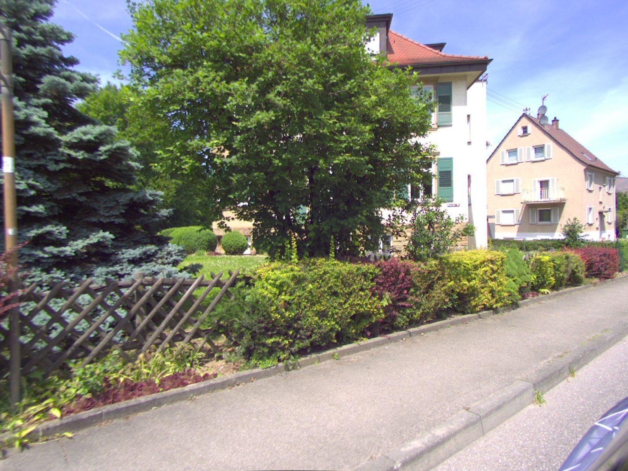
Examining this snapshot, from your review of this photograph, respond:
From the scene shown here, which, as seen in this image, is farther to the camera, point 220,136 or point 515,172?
point 515,172

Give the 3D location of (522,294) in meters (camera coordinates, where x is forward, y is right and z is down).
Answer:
(7.91, 4.09, 1.11)

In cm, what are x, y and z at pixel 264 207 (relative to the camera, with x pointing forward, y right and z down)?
(502, -64, -35)

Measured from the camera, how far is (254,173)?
4032 millimetres

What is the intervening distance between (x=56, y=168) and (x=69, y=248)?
1097mm

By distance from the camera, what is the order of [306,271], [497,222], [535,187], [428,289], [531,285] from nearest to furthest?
[306,271]
[428,289]
[531,285]
[535,187]
[497,222]

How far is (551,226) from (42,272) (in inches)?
1513

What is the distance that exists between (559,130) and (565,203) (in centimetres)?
845

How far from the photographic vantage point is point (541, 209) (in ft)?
116

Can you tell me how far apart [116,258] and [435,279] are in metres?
4.48

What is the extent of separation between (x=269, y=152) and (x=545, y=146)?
123ft

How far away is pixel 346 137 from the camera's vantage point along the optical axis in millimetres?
4110

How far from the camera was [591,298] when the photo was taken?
328 inches

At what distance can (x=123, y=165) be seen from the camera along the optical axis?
18.3 ft

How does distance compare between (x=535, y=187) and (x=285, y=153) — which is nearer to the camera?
(x=285, y=153)

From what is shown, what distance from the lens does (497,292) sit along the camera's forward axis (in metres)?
6.54

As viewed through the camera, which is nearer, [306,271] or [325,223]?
[306,271]

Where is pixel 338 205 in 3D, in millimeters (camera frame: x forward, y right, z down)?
(5691, 344, -424)

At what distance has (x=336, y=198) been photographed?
5138 millimetres

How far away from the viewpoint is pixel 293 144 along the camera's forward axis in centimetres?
409

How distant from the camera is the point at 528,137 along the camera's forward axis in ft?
117

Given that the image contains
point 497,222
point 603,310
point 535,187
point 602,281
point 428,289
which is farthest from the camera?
point 497,222

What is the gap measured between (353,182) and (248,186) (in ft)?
5.00
